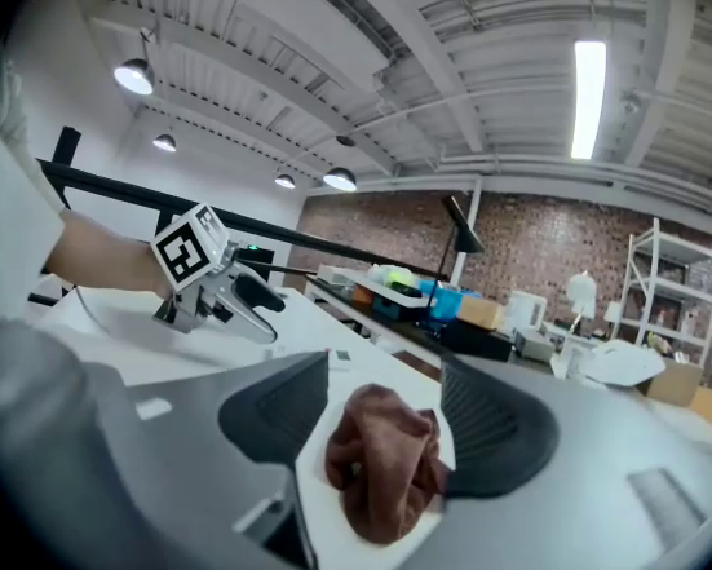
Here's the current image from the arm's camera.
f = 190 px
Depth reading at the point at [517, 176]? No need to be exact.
Approximately 6 ft.
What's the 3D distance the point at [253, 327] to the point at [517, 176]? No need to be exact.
Best guess: 11 ft.
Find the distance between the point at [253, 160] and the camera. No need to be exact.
Somewhere near 15 ft.
